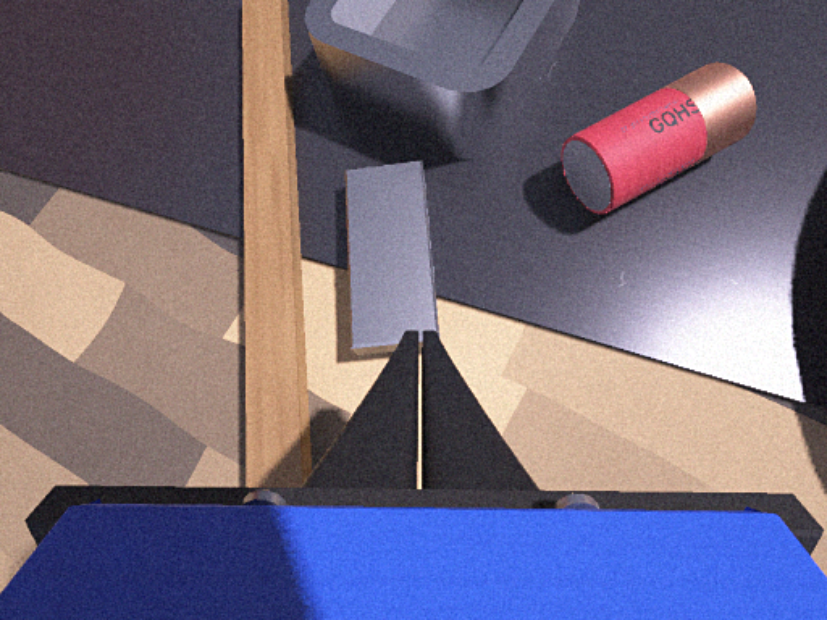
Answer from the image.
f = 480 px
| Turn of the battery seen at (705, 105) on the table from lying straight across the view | 28 degrees |
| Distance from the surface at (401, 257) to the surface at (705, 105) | 0.098 m |
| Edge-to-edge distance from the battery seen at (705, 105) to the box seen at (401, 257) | 0.045 m |
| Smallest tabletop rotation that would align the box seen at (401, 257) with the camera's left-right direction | 86 degrees |
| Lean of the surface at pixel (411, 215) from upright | 90 degrees |
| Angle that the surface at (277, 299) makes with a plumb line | 90 degrees |
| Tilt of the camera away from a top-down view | 19 degrees |
